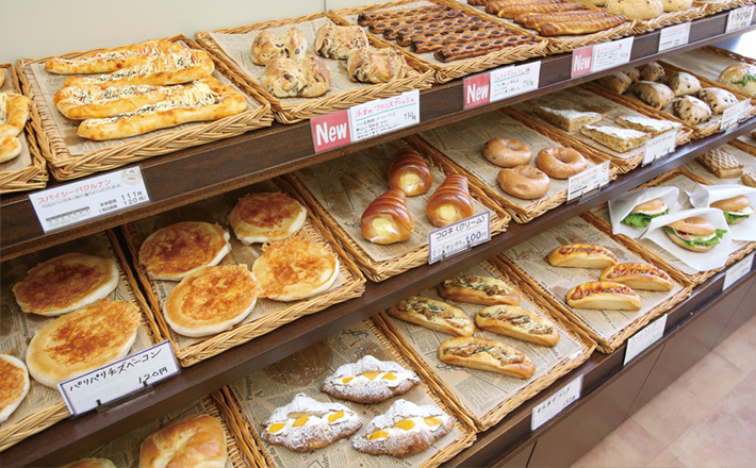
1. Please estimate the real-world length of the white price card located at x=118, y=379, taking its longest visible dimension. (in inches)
5.2
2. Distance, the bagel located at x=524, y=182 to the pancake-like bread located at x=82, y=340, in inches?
27.0
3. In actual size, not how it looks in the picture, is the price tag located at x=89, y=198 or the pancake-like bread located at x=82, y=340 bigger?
pancake-like bread
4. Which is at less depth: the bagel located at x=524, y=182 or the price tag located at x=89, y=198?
price tag
